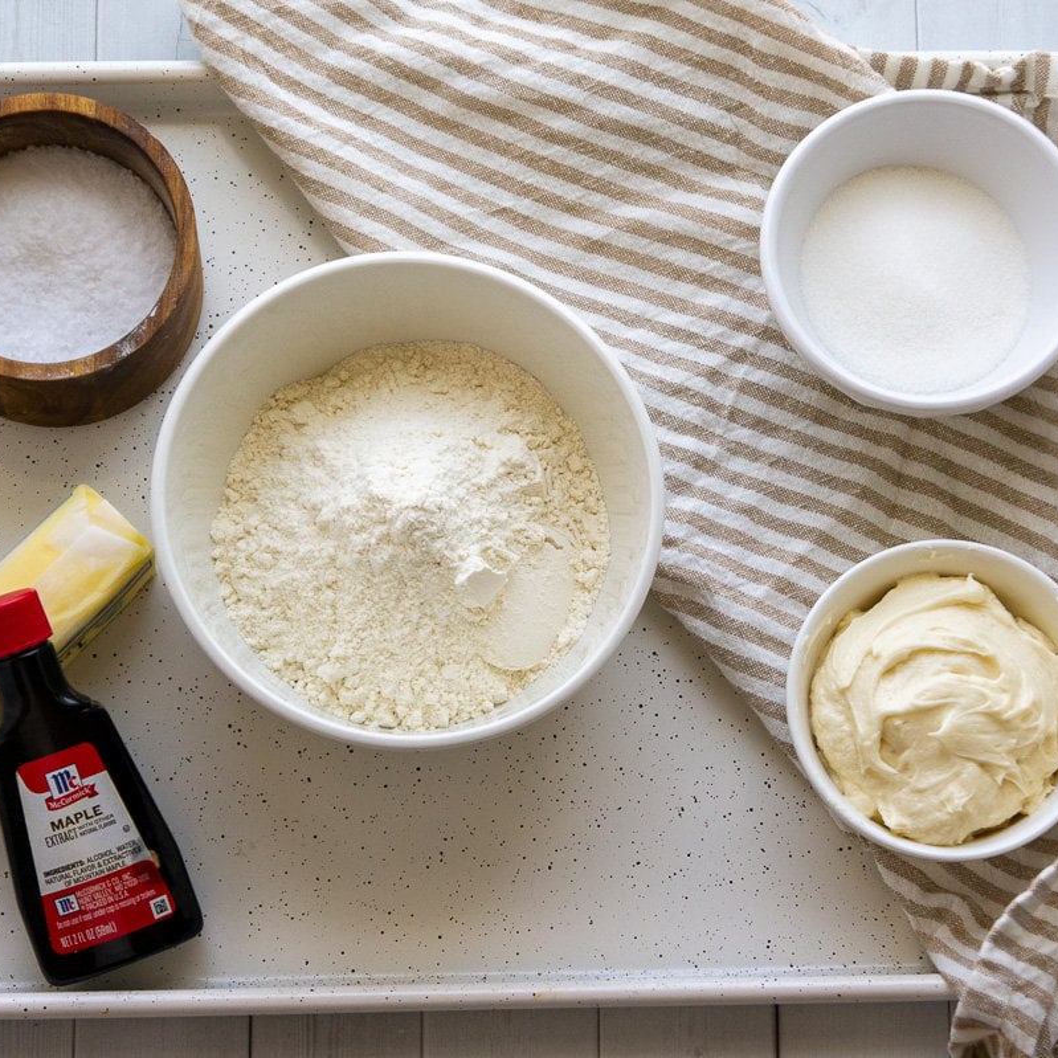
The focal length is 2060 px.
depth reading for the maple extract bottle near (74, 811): 59 centimetres
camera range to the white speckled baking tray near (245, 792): 62 centimetres
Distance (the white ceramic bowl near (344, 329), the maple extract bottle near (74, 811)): 16 centimetres
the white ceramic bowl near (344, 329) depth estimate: 60 centimetres
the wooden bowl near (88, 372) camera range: 59 centimetres
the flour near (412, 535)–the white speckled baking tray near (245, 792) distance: 11 centimetres
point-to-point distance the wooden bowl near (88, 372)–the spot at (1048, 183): 28 centimetres
